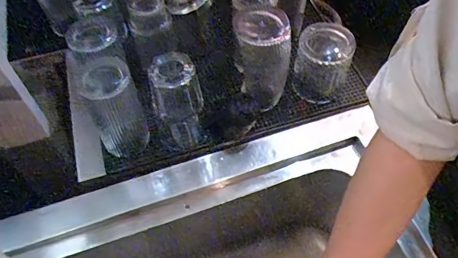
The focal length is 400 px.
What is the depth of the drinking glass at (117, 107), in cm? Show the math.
Edge pixels: (95, 58), (130, 155)
Real span ~ 14.7 cm
Span in the image = sqrt((130 - 95)**2 + (155 - 58)**2) = 103 px
Depth = focal length * real span / span in the image = 400 * 14.7 / 103 = 57.1 cm
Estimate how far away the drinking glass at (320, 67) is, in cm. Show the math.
Edge pixels: (323, 22), (323, 103)
Real span ~ 12.9 cm
Span in the image = 103 - 22 = 81 px
Depth = focal length * real span / span in the image = 400 * 12.9 / 81 = 63.7 cm
